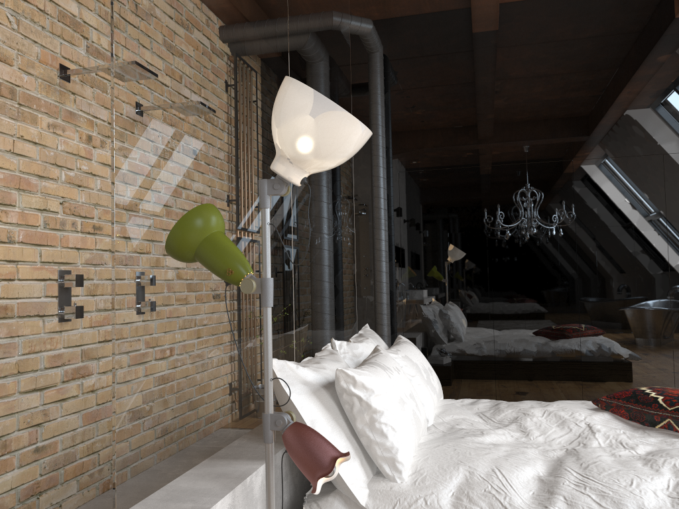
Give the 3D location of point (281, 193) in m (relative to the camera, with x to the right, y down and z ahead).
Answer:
(-0.15, -0.16, 1.51)

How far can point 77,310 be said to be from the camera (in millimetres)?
2772

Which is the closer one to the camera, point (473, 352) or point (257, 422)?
point (257, 422)

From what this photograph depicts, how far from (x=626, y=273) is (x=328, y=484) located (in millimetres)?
3469

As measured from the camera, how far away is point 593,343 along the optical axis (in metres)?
4.64

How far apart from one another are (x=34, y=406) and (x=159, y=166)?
154 cm

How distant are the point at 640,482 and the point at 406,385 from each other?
0.86m

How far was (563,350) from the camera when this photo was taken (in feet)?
15.4

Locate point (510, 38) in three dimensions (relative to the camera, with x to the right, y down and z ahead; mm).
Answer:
(1424, -1799, 4886)

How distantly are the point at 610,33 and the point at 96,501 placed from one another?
4.85m

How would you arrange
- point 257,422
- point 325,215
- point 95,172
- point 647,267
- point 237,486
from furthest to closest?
point 647,267, point 325,215, point 95,172, point 257,422, point 237,486

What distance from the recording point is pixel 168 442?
1.69 metres

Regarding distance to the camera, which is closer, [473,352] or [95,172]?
[95,172]

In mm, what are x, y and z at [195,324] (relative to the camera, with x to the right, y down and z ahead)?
(-458, 223, 1874)

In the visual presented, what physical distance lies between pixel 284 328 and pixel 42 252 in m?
1.15

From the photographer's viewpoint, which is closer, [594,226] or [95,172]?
[95,172]

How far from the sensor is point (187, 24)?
1.89 m

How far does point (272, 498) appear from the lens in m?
1.48

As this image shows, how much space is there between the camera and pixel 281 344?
2.64 metres

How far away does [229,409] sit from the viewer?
6.88 ft

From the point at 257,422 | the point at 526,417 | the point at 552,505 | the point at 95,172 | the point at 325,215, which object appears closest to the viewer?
the point at 552,505

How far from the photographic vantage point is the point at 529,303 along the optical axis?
15.6ft

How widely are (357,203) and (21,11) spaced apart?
305cm
